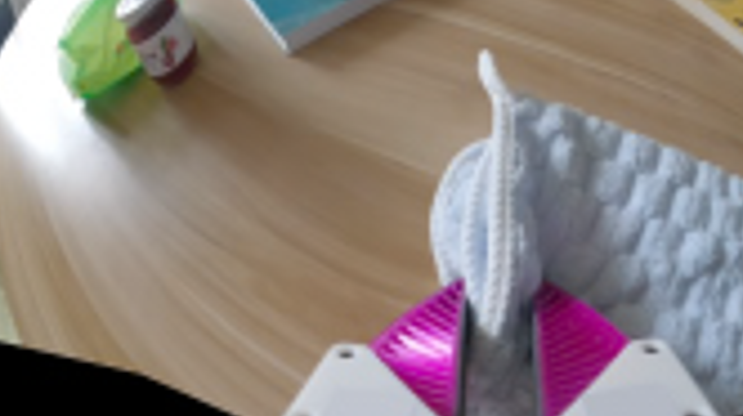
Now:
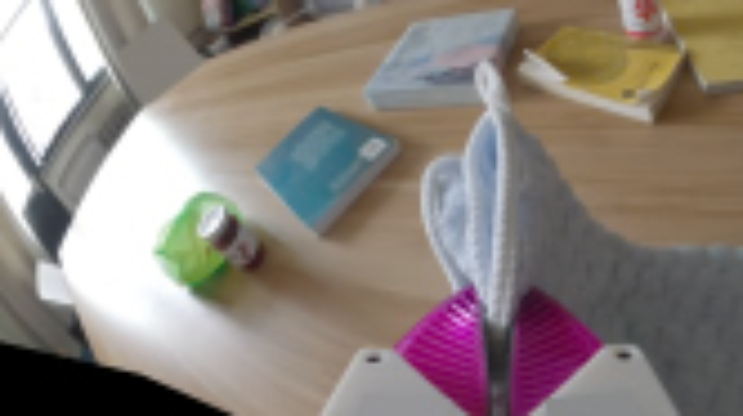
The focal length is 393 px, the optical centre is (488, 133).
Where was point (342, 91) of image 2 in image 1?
out of view
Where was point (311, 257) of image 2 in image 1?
[268, 80]
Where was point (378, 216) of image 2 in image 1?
[394, 46]
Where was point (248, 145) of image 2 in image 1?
out of view
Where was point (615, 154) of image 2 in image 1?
[725, 80]
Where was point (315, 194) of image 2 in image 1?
out of view
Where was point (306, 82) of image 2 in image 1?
out of view
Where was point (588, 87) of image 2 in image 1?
out of view
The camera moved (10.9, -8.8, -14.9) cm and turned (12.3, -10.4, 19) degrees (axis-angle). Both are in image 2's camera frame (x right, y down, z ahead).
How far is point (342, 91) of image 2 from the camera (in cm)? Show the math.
Match in image 1: out of view, so can't triangulate
Estimated depth ~ 72.2 cm
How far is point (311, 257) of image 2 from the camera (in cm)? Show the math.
Match in image 1: (268, 80)
Lens distortion: too large to triangulate
Estimated depth ~ 44.0 cm
